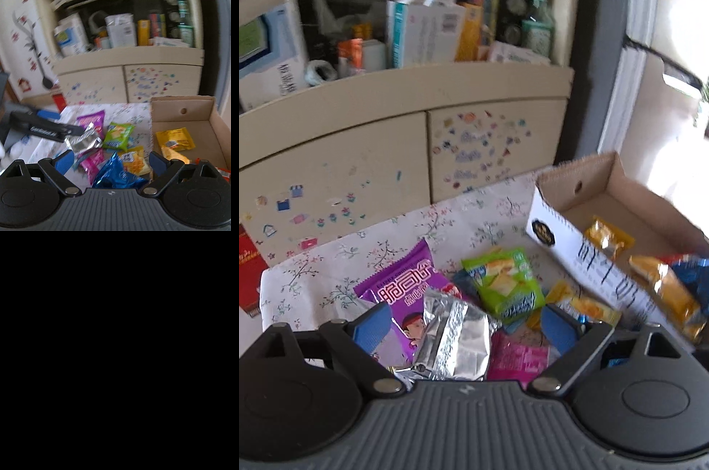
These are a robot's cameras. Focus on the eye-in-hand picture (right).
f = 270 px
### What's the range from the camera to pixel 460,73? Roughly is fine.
I'd say 292 mm.

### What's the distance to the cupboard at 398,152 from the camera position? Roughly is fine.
Looks like 317 mm.

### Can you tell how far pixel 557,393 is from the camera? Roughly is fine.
It's 54 mm away.

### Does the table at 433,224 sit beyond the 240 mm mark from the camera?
yes

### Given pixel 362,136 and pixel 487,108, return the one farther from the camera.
It's pixel 487,108.

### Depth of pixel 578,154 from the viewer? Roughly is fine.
Its depth is about 541 mm.

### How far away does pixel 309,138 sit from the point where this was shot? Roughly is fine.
I'd estimate 240 mm.

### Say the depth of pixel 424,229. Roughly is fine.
It's about 367 mm away.

